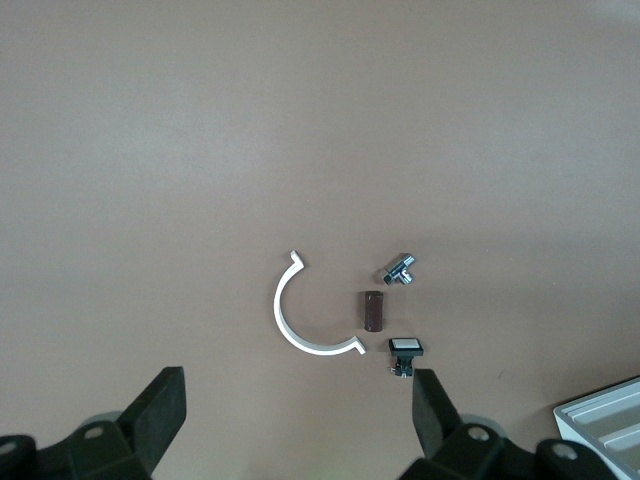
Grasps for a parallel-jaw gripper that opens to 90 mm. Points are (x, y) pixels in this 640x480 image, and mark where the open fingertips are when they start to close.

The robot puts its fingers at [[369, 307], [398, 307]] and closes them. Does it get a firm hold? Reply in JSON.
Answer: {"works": false, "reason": "finger_hits_object"}

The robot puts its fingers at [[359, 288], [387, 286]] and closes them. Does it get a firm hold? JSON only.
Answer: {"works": false, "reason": "slips"}

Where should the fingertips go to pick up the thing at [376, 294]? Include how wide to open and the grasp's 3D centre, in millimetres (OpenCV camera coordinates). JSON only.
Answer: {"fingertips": [[358, 309], [386, 309]], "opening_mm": 47, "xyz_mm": [80, 107, 631]}

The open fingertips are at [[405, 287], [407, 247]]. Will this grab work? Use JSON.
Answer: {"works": true}

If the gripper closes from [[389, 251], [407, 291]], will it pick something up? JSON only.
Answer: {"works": true}

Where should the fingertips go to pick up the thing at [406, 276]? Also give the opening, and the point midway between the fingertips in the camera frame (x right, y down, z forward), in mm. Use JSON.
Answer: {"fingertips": [[379, 284], [414, 250]], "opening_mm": 79, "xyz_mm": [118, 37, 622]}

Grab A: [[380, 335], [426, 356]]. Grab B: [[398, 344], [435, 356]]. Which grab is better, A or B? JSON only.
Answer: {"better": "A", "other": "finger_hits_object"}

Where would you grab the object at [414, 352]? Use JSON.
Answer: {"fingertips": [[380, 347], [416, 361]]}

